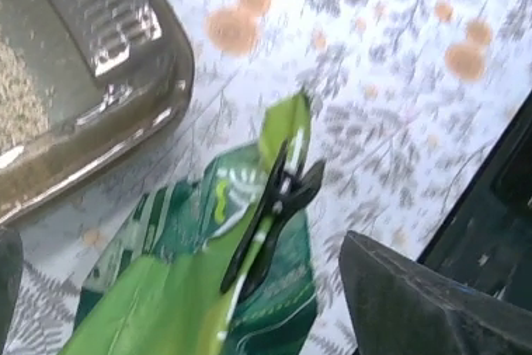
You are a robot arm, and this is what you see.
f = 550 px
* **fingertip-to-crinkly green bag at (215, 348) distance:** 3 inches
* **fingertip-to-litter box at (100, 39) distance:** 9 inches
